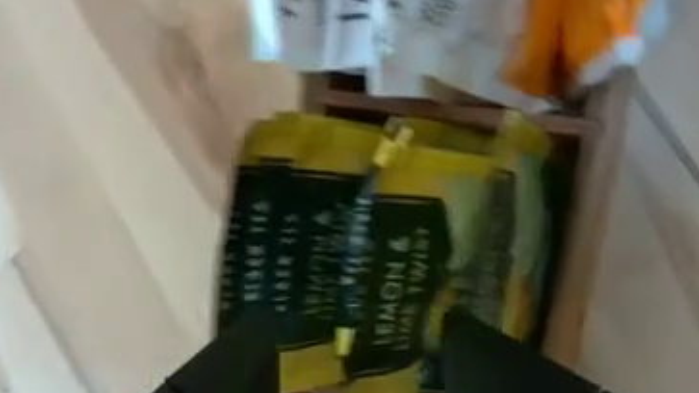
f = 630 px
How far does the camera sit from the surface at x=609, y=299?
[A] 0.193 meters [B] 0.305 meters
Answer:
[A] 0.193 meters
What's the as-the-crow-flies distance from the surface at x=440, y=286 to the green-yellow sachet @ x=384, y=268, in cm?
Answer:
1.3 centimeters.
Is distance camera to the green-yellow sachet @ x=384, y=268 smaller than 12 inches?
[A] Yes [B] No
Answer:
[A] Yes
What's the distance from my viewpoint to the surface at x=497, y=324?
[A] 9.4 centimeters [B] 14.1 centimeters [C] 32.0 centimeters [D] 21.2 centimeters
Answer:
[B] 14.1 centimeters
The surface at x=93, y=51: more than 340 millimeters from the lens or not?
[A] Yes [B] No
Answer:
[B] No
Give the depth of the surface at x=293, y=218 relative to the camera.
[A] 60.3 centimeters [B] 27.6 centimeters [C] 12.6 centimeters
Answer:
[C] 12.6 centimeters
